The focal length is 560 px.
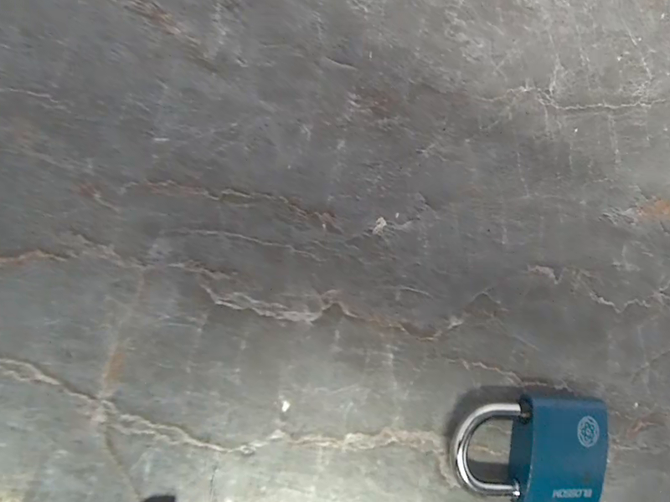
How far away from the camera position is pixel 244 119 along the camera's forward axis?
0.19 meters

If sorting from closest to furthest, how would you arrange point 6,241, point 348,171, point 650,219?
point 6,241 → point 348,171 → point 650,219

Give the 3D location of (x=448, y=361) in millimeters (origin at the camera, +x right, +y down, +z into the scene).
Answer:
(43, 38, 206)

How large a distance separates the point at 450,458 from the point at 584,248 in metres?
0.09

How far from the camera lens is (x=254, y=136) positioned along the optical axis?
190 mm

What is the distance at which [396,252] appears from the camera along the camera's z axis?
0.659 feet

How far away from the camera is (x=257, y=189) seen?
0.625 ft

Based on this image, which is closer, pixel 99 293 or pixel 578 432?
pixel 99 293

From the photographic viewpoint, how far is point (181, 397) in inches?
7.35

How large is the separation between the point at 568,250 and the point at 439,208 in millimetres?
59

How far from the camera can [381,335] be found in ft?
0.66

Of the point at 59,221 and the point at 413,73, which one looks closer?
the point at 59,221

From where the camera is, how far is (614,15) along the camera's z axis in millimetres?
222

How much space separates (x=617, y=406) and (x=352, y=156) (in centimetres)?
14.7

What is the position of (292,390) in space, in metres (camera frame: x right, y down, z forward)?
(-0.011, 0.042, 0.194)

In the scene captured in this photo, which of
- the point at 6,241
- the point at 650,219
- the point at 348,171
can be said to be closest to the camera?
the point at 6,241

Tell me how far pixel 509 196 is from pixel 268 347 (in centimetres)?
10.2

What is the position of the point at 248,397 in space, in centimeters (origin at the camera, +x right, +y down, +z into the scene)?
(-2.5, 4.2, 19.1)

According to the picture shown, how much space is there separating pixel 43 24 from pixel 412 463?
0.565 feet

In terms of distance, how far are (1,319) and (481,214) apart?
15.0 cm

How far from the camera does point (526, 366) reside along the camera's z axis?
8.38 inches

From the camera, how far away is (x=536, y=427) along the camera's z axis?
0.20 m

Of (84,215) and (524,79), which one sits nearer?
(84,215)
